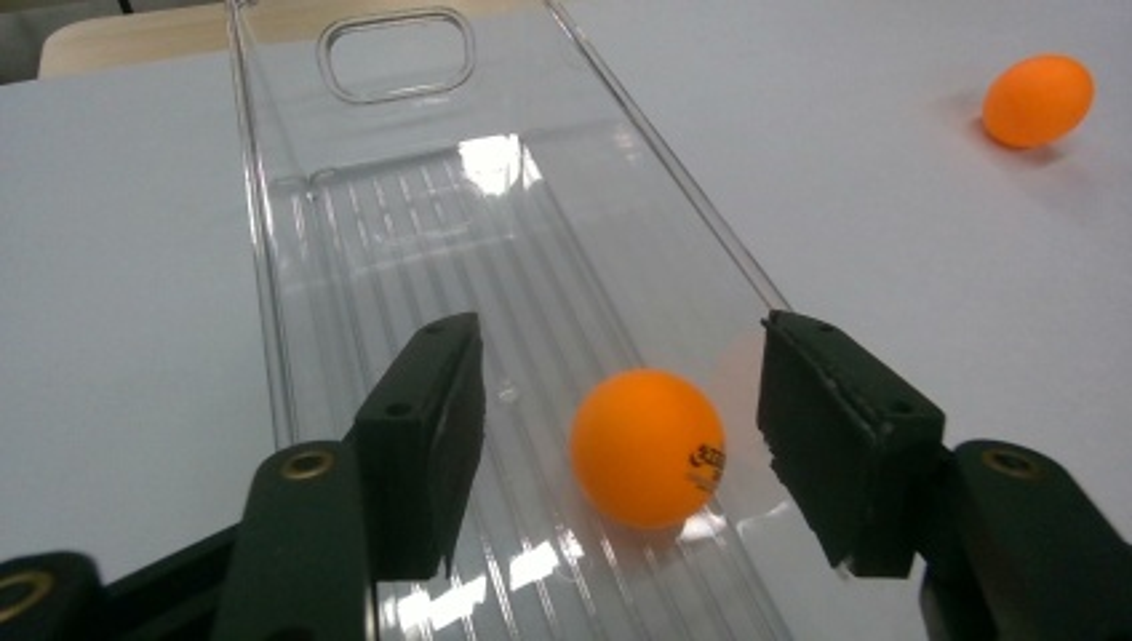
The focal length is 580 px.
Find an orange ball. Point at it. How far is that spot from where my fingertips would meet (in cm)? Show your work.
Where the fingertips would meet: at (616, 359), depth: about 11.4 cm
Orange ball: at (1039, 97), depth: about 25.7 cm
Ahead = object depth - fingertip depth = 25.7 - 11.4 = 14.3 cm
Right of the fingertips: about 20.2 cm
Down from the fingertips: about -10.7 cm
Straight-line distance = sqrt(ahead^2 + right^2 + down^2) = sqrt(14.3^2 + 20.2^2 + (-10.7)^2) = 27.0 cm
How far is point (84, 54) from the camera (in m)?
0.321
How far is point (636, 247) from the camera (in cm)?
22.8
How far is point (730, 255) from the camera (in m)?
0.228
